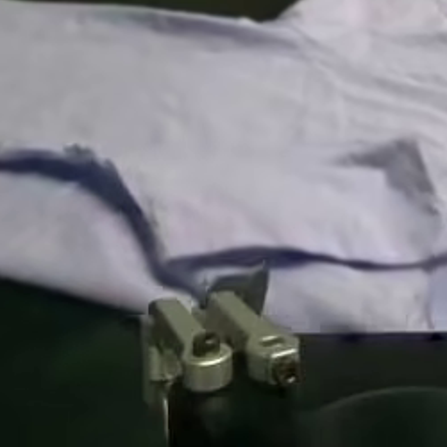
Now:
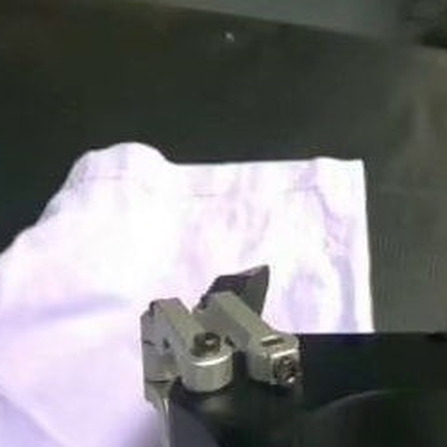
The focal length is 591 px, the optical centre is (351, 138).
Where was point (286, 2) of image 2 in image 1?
hidden
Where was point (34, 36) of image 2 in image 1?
out of view
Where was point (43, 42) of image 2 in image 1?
out of view
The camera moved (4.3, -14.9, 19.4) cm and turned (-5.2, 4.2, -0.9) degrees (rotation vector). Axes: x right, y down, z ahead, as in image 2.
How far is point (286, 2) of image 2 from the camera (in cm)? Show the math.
Match in image 1: hidden, so can't triangulate
Estimated depth: about 201.0 cm
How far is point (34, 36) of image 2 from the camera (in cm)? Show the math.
Match in image 1: out of view, so can't triangulate
Estimated depth: about 38.3 cm
